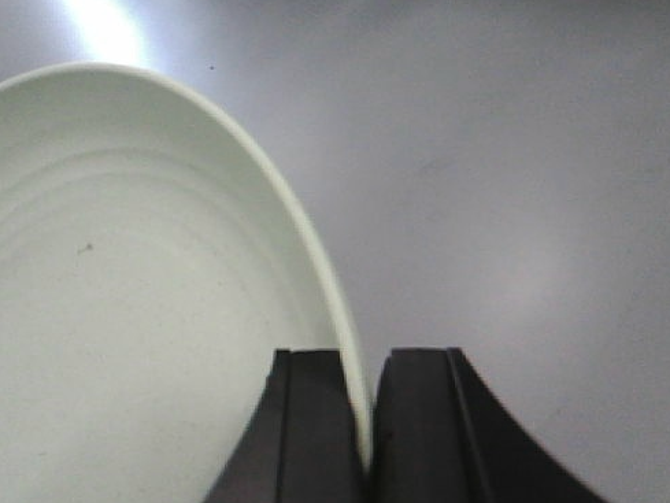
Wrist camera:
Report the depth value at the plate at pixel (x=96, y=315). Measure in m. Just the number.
0.182
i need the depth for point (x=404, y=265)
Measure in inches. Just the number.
57.7
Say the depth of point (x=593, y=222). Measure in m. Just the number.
1.395
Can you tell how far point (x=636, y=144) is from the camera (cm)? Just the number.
152.0
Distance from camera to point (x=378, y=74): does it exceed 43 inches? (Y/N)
Y
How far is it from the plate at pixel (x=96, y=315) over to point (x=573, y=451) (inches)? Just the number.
41.6
